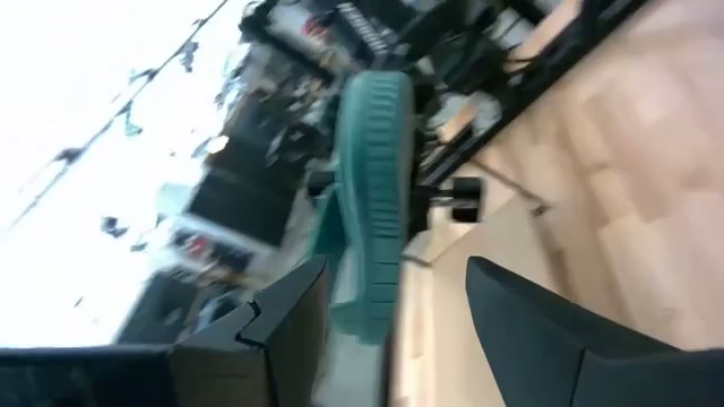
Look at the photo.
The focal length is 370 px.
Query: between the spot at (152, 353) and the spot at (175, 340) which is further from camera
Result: When the spot at (152, 353) and the spot at (175, 340) are compared by camera distance, the farther is the spot at (175, 340).
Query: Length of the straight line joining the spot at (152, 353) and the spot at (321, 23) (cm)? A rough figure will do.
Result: The distance from the spot at (152, 353) to the spot at (321, 23) is 53 cm.
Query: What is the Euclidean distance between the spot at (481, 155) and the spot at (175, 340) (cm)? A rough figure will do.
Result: Measured point to point, the spot at (481, 155) and the spot at (175, 340) are 293 cm apart.
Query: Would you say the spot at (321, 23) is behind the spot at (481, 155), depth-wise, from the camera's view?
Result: nope
